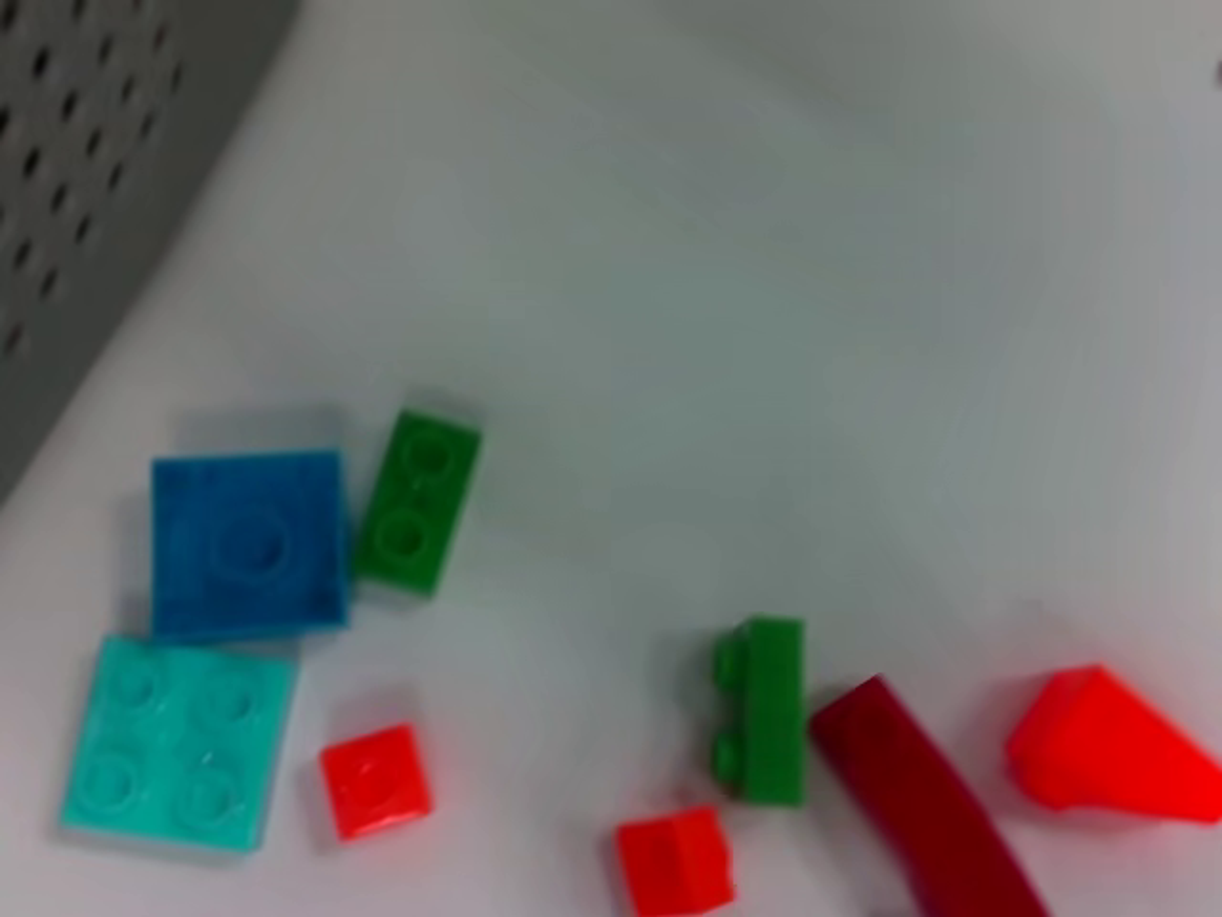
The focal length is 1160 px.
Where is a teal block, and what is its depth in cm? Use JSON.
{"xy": [178, 742], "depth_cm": 19.1}
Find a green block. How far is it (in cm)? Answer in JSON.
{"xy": [417, 501], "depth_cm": 20.4}
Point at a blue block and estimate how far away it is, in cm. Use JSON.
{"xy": [251, 541], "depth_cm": 20.0}
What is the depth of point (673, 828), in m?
0.190
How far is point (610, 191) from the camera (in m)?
0.230
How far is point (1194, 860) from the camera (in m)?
0.208
